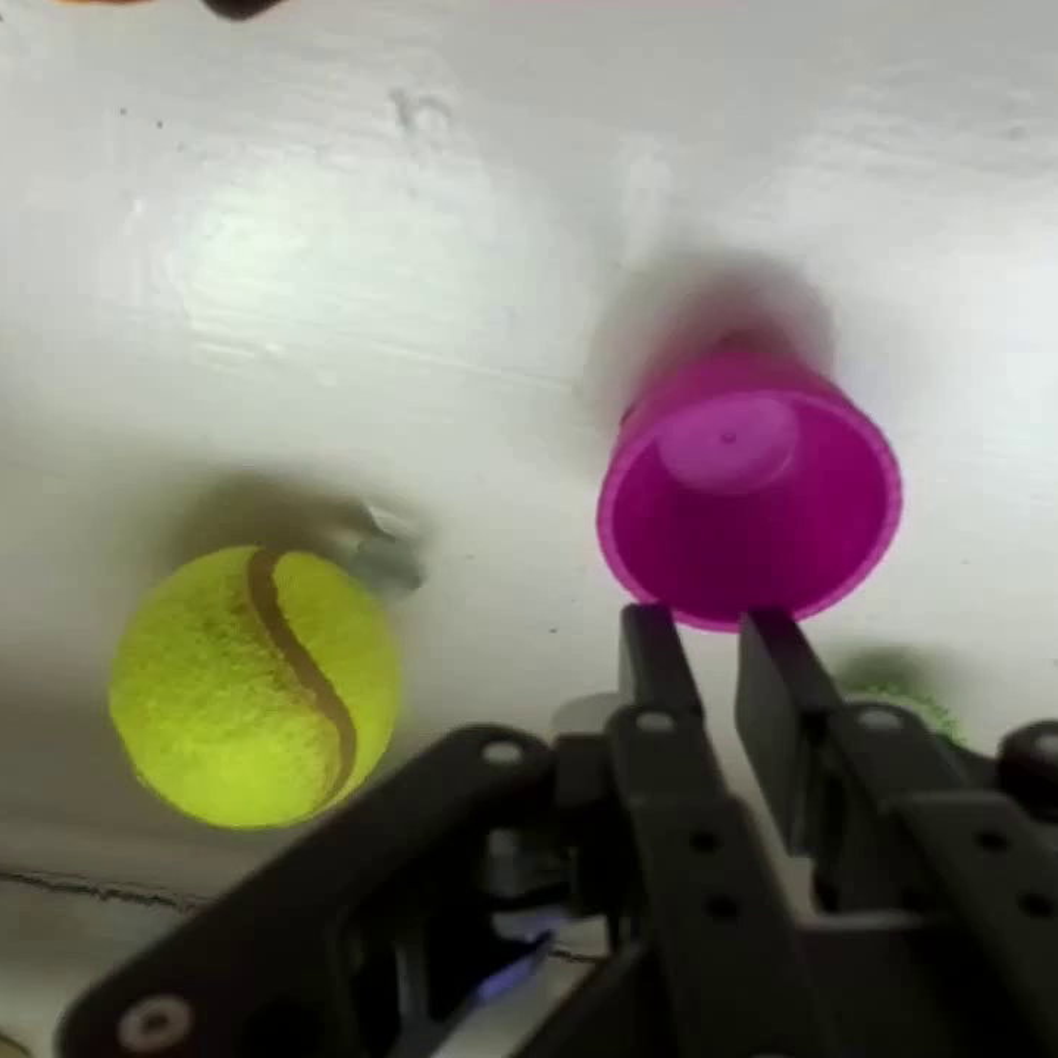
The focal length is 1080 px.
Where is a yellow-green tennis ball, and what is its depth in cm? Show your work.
Pixel: (254, 685)
Opposite edges: (126, 751), (385, 622)
Apparent size = √((385 - 126)² + (751 - 622)²) = 289 px
Physical size ≈ 6.0 cm
Depth = focal length × physical size / apparent size = 1080 × 6.0 / 289 = 22.4 cm
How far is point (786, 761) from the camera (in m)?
0.142
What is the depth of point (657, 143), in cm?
20.3
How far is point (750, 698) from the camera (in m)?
0.163
